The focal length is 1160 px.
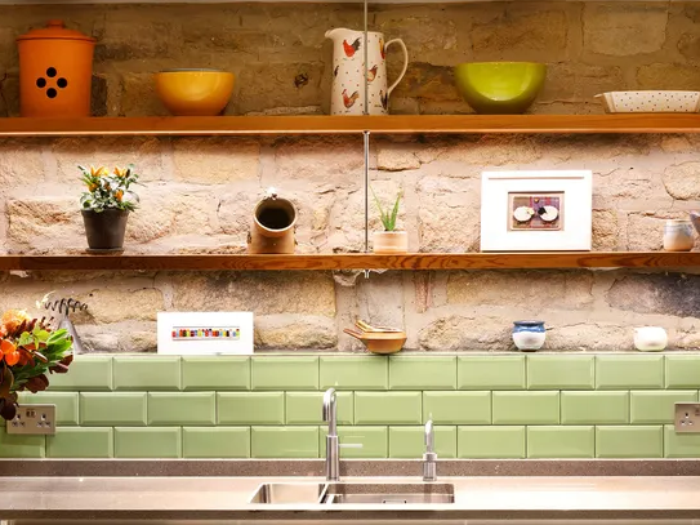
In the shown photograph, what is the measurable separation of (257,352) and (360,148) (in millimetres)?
795

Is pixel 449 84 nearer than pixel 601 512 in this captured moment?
No

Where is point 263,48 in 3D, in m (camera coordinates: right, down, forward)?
(-0.30, -0.75, 4.08)

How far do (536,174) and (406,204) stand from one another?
1.53 ft

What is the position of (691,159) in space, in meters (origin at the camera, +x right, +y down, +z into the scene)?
(1.19, -0.36, 4.01)

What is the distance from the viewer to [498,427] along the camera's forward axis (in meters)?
3.96

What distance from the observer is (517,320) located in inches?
158

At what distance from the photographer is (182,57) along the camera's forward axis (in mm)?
4095

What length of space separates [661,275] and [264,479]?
5.05 feet

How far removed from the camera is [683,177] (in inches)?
158

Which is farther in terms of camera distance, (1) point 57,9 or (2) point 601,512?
(1) point 57,9

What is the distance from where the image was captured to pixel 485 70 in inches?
150

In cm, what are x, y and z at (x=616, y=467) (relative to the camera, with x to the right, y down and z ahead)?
(91, 70, 393)

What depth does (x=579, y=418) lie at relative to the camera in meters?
3.94

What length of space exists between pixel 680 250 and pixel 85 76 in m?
2.09

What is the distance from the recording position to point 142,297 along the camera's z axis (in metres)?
4.12

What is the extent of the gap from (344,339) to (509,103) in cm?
100

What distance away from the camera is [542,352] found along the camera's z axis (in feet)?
13.1

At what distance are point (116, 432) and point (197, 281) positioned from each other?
589 millimetres

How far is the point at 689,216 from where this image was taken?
13.0 feet
